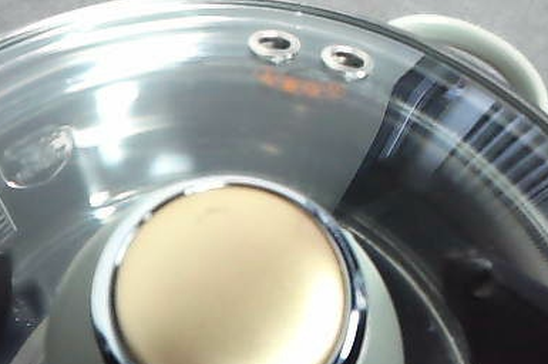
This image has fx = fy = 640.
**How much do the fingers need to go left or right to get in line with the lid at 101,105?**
left 4.4 centimeters

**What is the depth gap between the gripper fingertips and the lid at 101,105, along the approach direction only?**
9.3 centimeters

